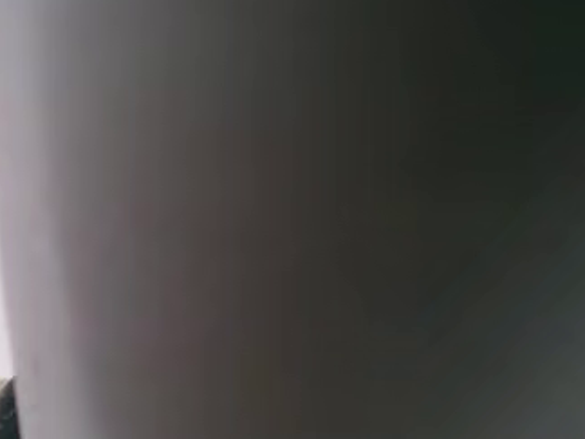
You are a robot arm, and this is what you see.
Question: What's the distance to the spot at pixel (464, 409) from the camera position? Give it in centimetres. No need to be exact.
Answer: Around 5 centimeters

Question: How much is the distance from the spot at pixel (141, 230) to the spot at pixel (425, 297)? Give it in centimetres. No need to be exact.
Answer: Around 2 centimeters

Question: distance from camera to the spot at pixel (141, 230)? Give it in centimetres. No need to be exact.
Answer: Around 5 centimeters

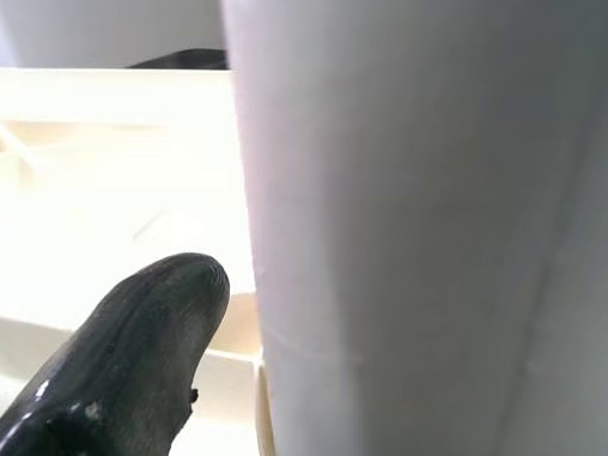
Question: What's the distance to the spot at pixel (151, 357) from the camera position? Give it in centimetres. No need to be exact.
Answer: Around 7 centimeters

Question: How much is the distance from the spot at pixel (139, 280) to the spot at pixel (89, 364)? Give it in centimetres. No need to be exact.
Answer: Around 2 centimeters

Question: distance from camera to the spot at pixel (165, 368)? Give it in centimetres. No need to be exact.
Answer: Around 7 centimeters

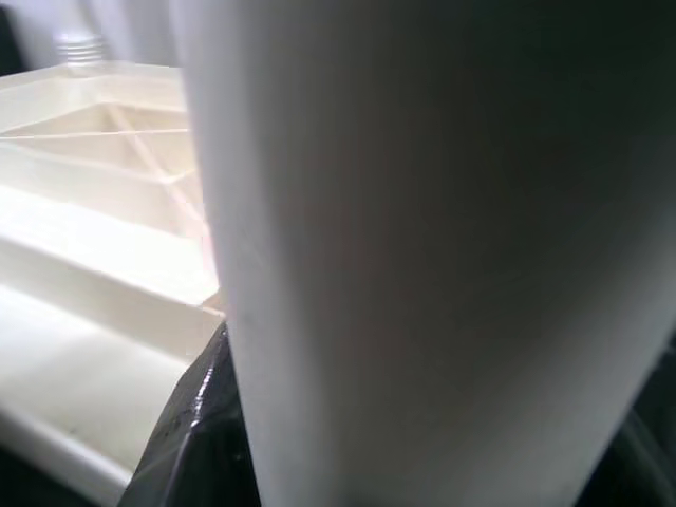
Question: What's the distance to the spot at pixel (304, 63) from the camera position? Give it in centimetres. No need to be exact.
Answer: Around 4 centimeters

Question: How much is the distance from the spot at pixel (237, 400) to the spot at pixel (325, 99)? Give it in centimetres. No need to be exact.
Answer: Around 4 centimeters

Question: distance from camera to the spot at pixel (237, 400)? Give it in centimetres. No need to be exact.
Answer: Around 6 centimeters

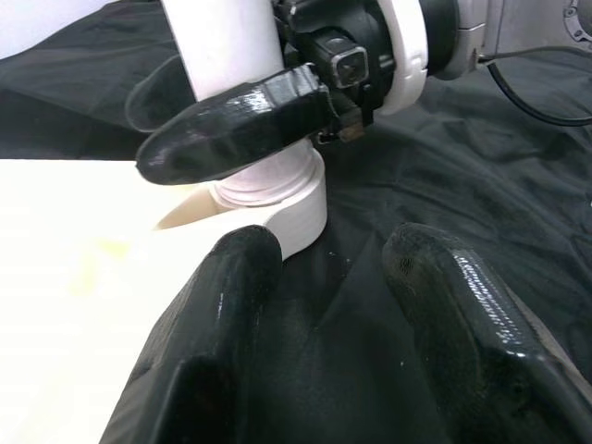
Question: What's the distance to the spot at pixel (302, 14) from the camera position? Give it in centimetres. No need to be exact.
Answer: Around 11 centimeters

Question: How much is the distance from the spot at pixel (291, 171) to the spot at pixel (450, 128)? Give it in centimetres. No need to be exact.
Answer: Around 12 centimeters

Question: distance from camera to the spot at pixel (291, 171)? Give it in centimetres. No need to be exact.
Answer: Around 13 centimeters

